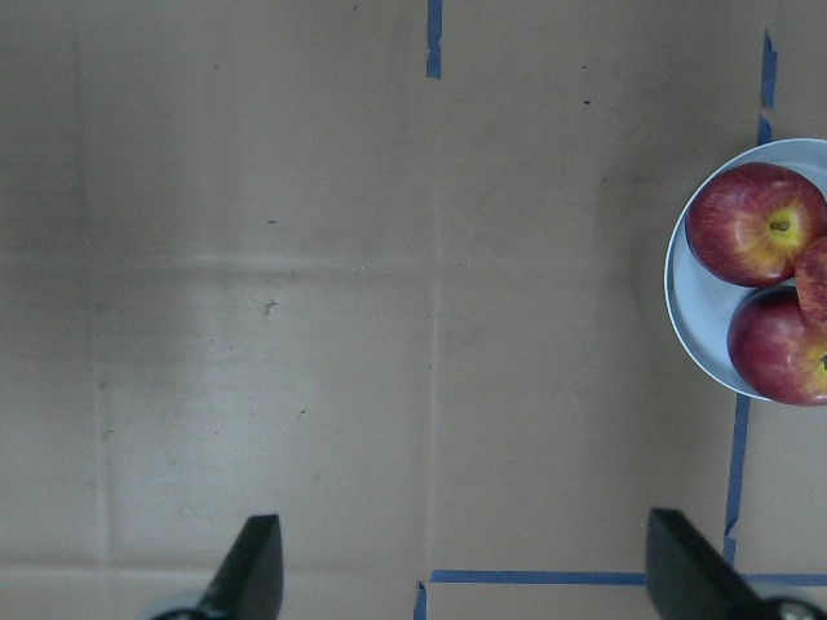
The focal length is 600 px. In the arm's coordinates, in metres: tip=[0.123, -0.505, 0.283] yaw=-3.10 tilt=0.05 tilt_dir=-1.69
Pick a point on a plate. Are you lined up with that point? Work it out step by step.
Plate: pixel (702, 302)
Where the gripper would land: (432, 370)
Error right in the image ~ 0.194 m
Error up in the image ~ 0.046 m
Image right, in the arm's axes = (cos(yaw), sin(yaw)) = (cos(-3.10), sin(-3.10)) = (-0.999, -0.042)
Image up, in the arm's axes = (-sin(yaw), cos(yaw)) = (0.042, -0.999)
Move = error right * image right + error up * image up = 0.194 * (-0.999, -0.042) + 0.046 * (0.042, -0.999) = (-0.192, -0.054) m
Goal = tip + move = (0.123, -0.505) + (-0.192, -0.054) = (-0.069, -0.559) m
Length of the move = sqrt((-0.192)**2 + (-0.054)**2) = 0.199 m
Lined up (within 0.02 m)? 0.199 >= 0.02, so no
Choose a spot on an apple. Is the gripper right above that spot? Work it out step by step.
Apple: pixel (753, 218)
Where the gripper would land: (432, 370)
Error right in the image ~ 0.193 m
Error up in the image ~ 0.099 m
Image right, in the arm's axes = (cos(yaw), sin(yaw)) = (cos(-3.10), sin(-3.10)) = (-0.999, -0.042)
Image up, in the arm's axes = (-sin(yaw), cos(yaw)) = (0.042, -0.999)
Move = error right * image right + error up * image up = 0.193 * (-0.999, -0.042) + 0.099 * (0.042, -0.999) = (-0.189, -0.107) m
Goal = tip + move = (0.123, -0.505) + (-0.189, -0.107) = (-0.066, -0.612) m
Length of the move = sqrt((-0.189)**2 + (-0.107)**2) = 0.217 m
Lined up (within 0.02 m)? 0.217 >= 0.02, so no
